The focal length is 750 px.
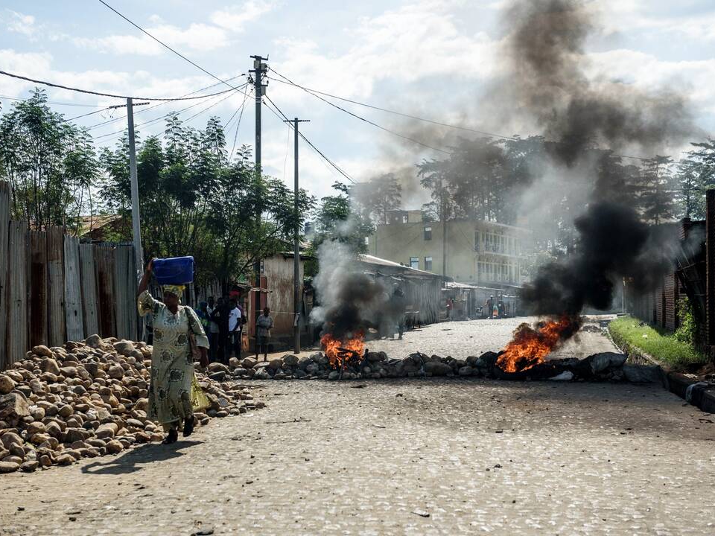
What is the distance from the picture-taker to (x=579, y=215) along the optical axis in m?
21.4

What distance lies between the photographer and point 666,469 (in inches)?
258

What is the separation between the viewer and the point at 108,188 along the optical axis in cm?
1840

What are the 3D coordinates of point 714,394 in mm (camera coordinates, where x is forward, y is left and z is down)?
(11351, -5394, 1907)

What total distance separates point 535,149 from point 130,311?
17664 mm

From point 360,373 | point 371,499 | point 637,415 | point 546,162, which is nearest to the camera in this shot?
point 371,499

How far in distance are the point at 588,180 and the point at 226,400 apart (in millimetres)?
17018

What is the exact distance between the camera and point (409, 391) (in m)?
13.6

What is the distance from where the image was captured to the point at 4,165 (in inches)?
640

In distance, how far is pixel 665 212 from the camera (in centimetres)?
2505

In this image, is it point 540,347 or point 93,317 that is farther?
point 540,347

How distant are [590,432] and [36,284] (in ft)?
26.0

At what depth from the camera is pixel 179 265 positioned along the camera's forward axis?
8.40 metres

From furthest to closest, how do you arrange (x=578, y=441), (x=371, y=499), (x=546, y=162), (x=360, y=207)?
(x=360, y=207) > (x=546, y=162) > (x=578, y=441) > (x=371, y=499)

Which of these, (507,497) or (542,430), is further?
(542,430)

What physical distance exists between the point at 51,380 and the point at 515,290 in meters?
70.1

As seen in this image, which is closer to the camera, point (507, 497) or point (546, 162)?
point (507, 497)

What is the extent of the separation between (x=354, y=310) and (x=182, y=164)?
23.5 feet

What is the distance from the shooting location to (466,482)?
599 centimetres

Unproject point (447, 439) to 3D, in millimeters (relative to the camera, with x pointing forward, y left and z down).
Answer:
(8268, -993, 1901)

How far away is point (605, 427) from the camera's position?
9319 millimetres

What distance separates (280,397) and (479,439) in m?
5.48

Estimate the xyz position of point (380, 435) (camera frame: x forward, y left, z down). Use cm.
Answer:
(851, -27, 192)
